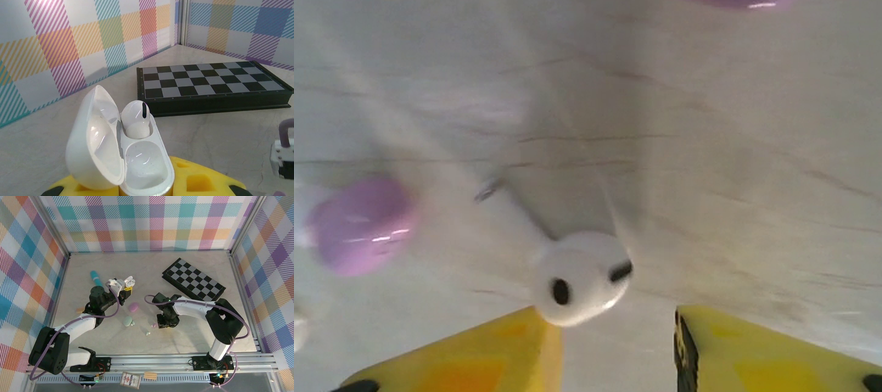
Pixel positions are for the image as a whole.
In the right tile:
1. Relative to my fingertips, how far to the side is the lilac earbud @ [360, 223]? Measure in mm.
left 47
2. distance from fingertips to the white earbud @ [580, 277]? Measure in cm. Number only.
1.5
